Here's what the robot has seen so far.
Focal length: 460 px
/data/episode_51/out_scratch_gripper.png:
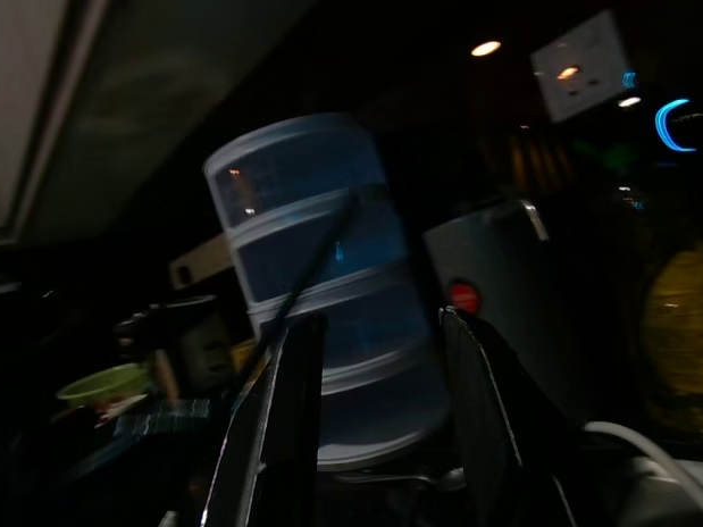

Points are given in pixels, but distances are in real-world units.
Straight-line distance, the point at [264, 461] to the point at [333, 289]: 18.2 inches.
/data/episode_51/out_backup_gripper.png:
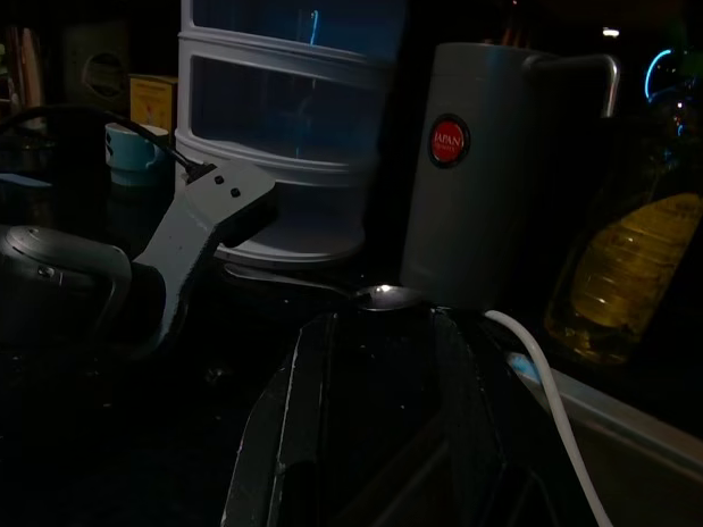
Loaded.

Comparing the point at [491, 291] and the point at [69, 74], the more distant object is the point at [69, 74].
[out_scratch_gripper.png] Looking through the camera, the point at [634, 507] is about 14.6 inches away.
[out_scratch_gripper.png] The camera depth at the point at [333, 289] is 20.7 inches.
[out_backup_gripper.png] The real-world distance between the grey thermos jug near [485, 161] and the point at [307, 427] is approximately 13.9 inches.
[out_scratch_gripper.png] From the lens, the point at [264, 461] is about 2.5 inches away.
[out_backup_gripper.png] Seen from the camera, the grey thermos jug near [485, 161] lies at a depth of 15.1 inches.
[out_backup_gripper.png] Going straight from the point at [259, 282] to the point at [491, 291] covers 8.7 inches.
